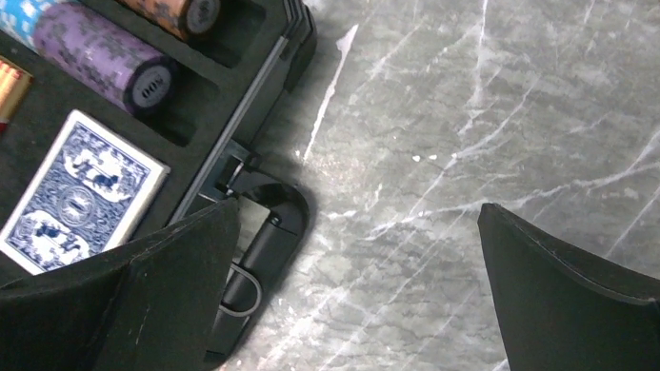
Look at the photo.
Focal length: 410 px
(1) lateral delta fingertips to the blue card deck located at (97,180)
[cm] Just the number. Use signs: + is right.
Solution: -15
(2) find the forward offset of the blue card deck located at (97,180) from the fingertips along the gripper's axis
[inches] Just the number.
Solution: 2
